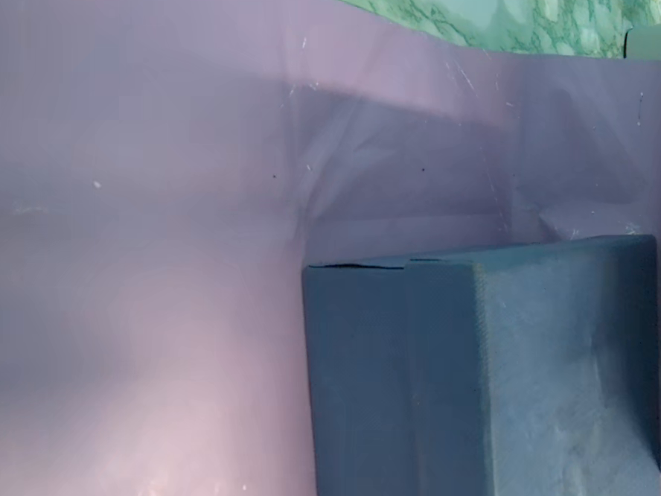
How far apart are the surface at (287, 440) and the surface at (383, 117) in real space, point to point? Use a full sentence.
The surface at (287, 440) and the surface at (383, 117) sit about 11.4 cm from each other.
Quick one: depth of the surface at (383, 117)? Use a full sentence.
The depth of the surface at (383, 117) is 19.6 cm.
What is the direct line distance between the surface at (216, 115) and the surface at (467, 386)? Use a full sentence.
Between the surface at (216, 115) and the surface at (467, 386), the distance is 10.0 cm.
From where this photo was taken, how far away is the surface at (557, 291)? Use a full sentence.
Measured from the camera, the surface at (557, 291) is 13.6 cm away.
What distance separates the surface at (216, 115) from the camera? Use a full sentence.
The surface at (216, 115) sits 15.7 cm from the camera.
What's the z-distance of the surface at (467, 386) from the camera? Use a full sentence.
The surface at (467, 386) lies at roughly 12.1 cm from the camera.
In three-dimensional space, how far apart are the surface at (557, 291) and the surface at (216, 444)? Use a full sentence.
The distance of the surface at (557, 291) from the surface at (216, 444) is about 10.7 cm.
